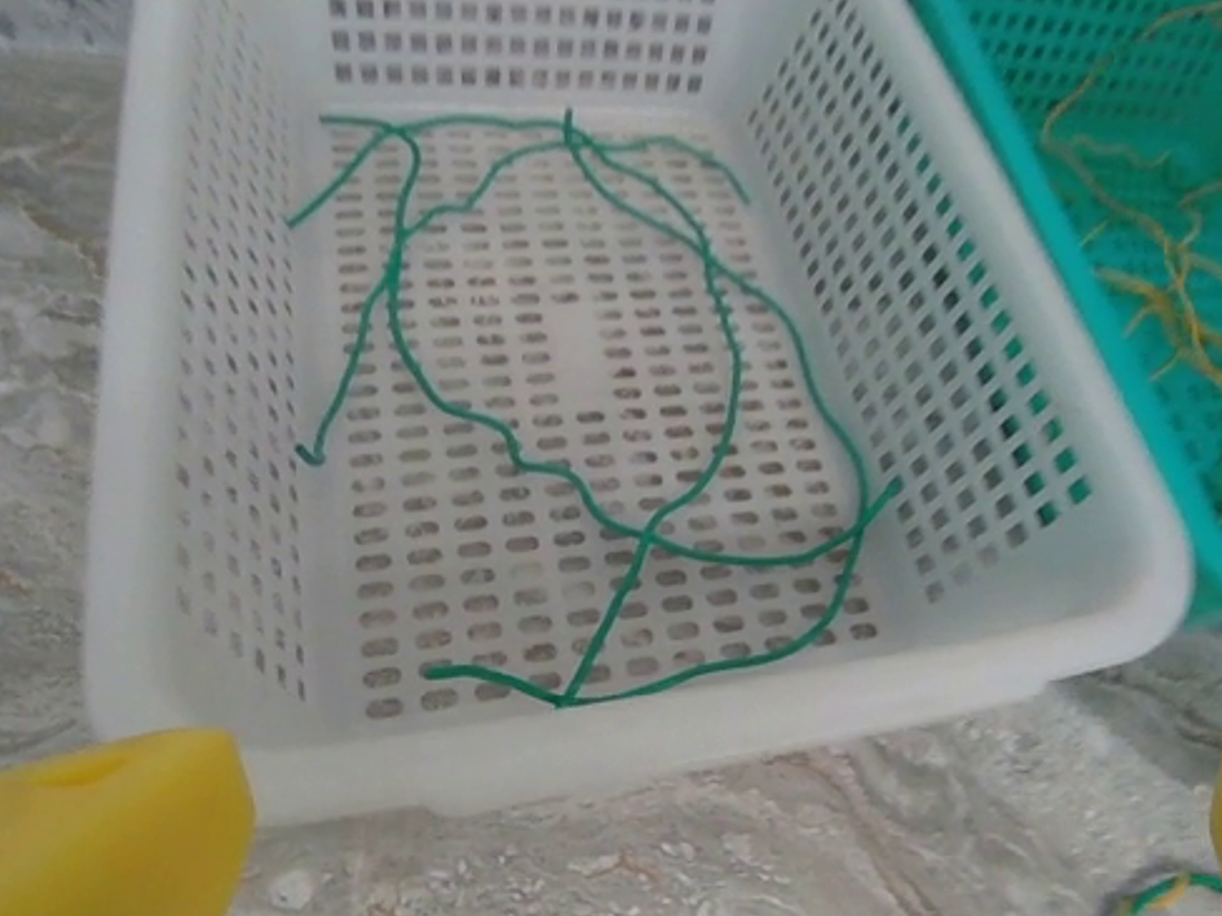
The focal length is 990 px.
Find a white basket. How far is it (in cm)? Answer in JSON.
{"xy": [277, 596], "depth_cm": 27.0}
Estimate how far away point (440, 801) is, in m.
0.190
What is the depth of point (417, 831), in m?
0.279
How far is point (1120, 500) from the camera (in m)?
0.274
